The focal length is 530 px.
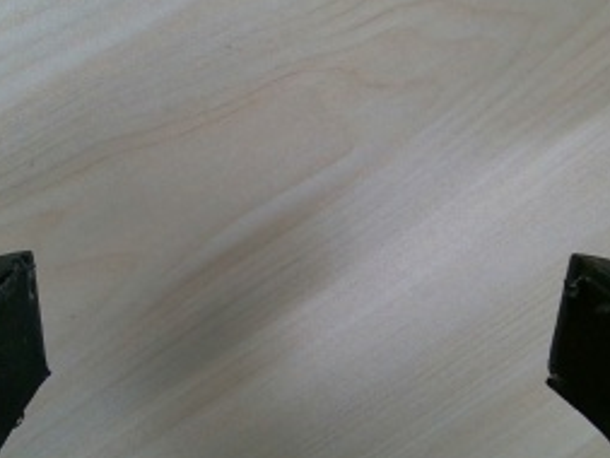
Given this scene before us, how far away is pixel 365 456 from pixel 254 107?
0.369 feet

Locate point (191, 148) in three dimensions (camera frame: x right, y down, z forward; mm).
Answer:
(-33, -23, 150)

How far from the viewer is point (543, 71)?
0.574ft

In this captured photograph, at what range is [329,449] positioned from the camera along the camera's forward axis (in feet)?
0.529

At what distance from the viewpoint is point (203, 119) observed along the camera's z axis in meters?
0.150

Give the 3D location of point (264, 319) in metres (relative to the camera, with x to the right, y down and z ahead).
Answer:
(-0.013, 0.027, 0.156)

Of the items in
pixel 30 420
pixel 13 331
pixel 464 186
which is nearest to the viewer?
pixel 13 331

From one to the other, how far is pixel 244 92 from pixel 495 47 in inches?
3.16

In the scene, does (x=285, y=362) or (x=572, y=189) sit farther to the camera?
(x=572, y=189)

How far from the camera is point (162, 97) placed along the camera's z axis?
5.81 inches

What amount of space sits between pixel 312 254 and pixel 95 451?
0.086 meters

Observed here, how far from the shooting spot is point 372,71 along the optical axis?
0.162 m

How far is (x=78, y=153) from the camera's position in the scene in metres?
0.142

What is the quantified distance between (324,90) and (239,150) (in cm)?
3.1

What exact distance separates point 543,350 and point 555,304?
0.050ft

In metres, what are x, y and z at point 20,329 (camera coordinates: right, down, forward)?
(-0.046, 0.016, 0.080)

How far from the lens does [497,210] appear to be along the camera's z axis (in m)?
0.172

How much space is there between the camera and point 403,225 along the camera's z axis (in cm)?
16.5

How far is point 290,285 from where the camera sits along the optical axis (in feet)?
0.516

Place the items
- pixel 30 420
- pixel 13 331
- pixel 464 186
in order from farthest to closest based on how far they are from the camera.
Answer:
pixel 464 186
pixel 30 420
pixel 13 331

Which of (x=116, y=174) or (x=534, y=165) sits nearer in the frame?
(x=116, y=174)

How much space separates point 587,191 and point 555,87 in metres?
0.035

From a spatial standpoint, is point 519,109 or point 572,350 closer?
point 572,350
